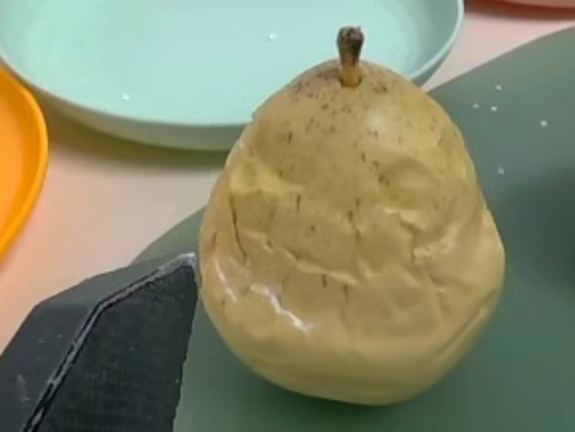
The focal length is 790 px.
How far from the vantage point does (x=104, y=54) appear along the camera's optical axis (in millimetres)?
341

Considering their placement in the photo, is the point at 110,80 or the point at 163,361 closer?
the point at 163,361

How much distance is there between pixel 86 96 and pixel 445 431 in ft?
0.64

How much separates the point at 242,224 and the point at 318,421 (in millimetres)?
59

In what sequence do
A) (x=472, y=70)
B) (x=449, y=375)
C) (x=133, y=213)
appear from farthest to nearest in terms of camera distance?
(x=472, y=70) > (x=133, y=213) > (x=449, y=375)

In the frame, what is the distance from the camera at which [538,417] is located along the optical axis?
194mm

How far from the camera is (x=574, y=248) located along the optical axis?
238 millimetres

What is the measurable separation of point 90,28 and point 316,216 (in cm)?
22.8

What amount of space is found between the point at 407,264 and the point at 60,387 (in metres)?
0.10

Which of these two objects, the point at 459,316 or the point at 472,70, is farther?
the point at 472,70

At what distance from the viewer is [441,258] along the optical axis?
0.543 ft

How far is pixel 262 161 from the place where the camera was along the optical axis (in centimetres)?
16.9

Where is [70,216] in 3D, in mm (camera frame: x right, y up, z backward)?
(-69, 0, -267)

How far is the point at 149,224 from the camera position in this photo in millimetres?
261

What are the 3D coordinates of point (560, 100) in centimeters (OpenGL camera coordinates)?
(11.0, 4.7, -30.5)

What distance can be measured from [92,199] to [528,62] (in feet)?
0.61

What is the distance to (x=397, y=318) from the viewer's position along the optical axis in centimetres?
16.7

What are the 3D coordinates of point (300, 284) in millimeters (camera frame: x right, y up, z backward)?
(3, -15, -167)

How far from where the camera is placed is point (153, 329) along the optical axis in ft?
0.29

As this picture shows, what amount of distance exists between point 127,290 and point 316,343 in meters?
0.09

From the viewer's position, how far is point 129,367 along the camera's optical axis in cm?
8.2

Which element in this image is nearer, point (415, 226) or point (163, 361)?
point (163, 361)

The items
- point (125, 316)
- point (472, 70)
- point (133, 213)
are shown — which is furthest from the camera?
point (472, 70)
